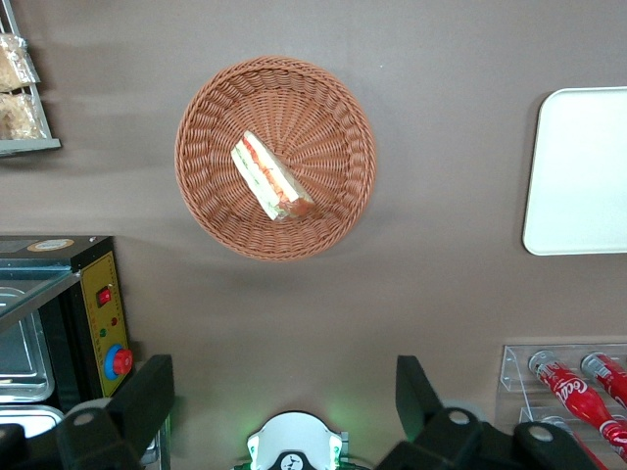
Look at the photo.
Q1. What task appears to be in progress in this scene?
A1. Handling or sorting food items

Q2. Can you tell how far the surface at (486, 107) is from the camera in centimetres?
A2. It's roughly 58.0 centimetres from the lens.

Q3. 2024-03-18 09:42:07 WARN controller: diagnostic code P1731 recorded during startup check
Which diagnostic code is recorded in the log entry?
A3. P1731

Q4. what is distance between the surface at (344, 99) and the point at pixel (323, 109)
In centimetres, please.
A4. About 5.2 centimetres, straight-line.

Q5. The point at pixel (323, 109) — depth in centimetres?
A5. Close to 56.6 centimetres.

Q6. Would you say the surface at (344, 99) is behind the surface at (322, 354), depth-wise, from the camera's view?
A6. nope

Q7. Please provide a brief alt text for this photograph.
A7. Robot workspace viewed from above

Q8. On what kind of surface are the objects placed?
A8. A plain grey surface

